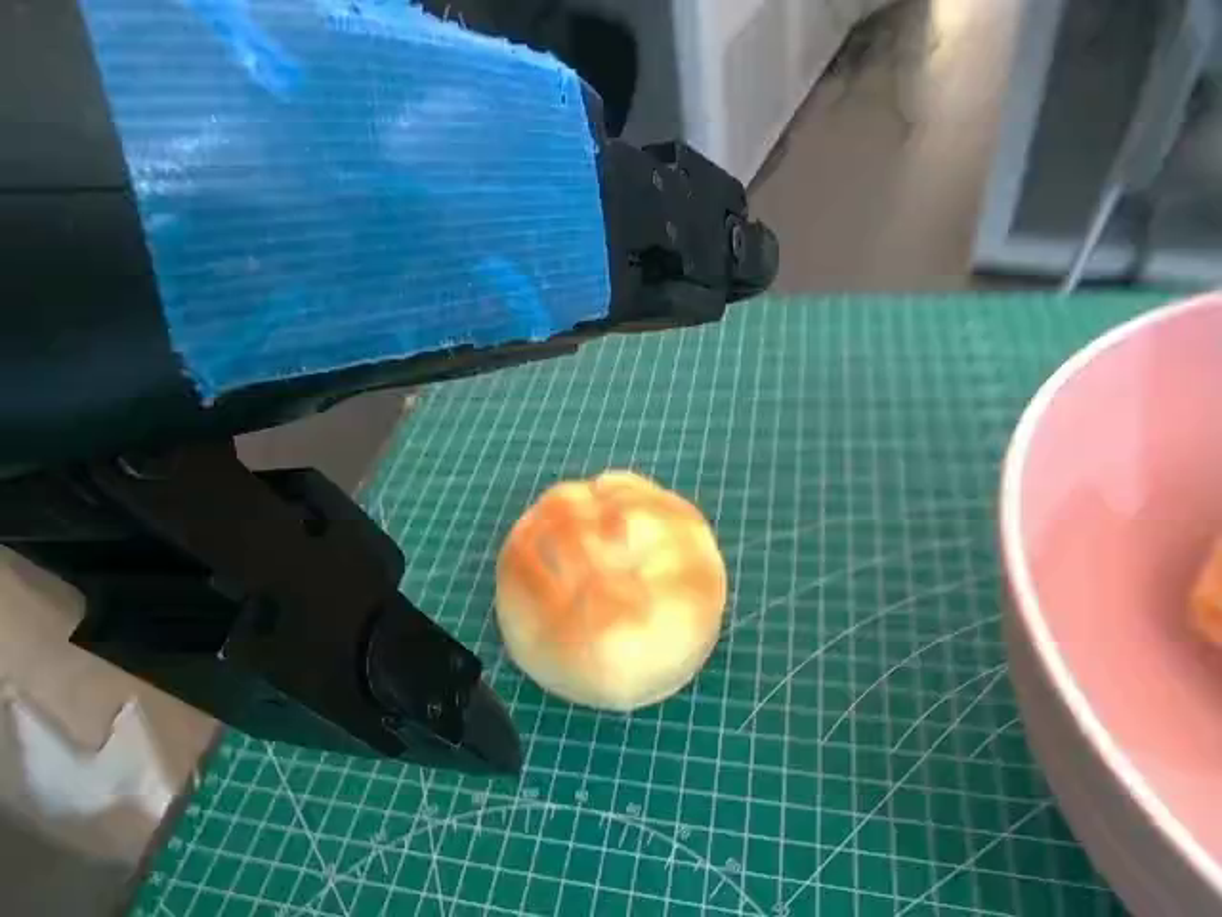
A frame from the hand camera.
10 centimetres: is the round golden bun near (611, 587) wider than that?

no

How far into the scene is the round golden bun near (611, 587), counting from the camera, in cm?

21.7 centimetres.

